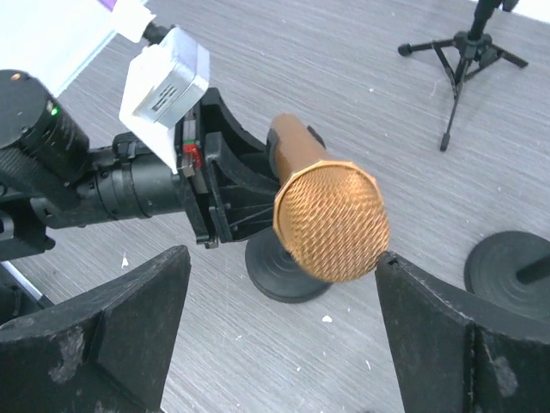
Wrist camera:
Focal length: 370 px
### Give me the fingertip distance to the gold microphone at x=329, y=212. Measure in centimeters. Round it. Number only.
3

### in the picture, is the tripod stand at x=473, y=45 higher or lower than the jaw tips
higher

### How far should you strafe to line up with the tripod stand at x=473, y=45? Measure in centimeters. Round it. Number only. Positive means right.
21

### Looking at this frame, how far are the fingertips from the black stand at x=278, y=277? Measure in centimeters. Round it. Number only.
29

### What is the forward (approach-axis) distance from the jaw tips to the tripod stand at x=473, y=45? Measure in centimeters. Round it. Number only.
33

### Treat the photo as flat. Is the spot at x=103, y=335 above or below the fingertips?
below

